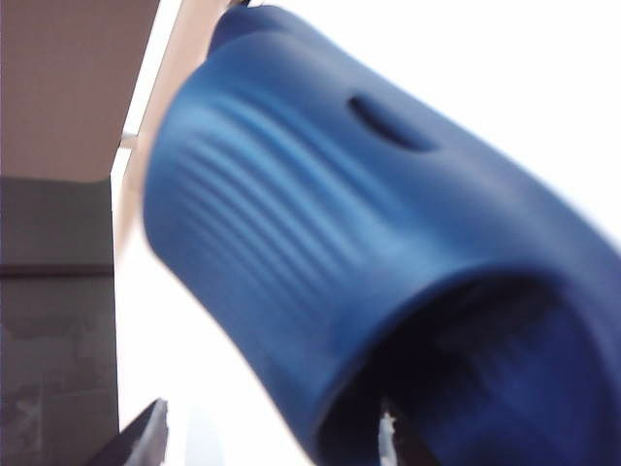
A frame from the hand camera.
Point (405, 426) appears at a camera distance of 0.09 m.
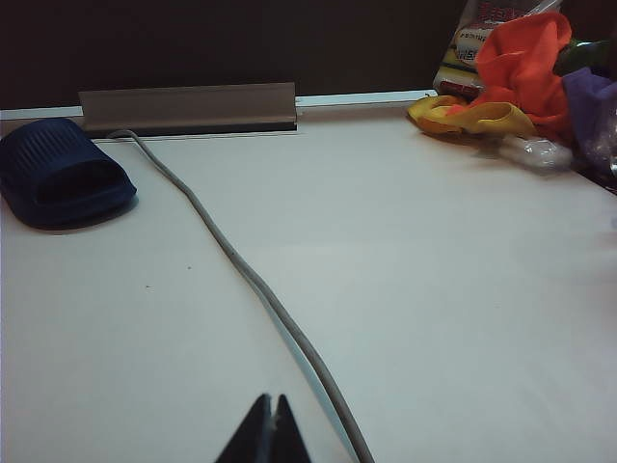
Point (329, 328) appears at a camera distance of 0.32 m.
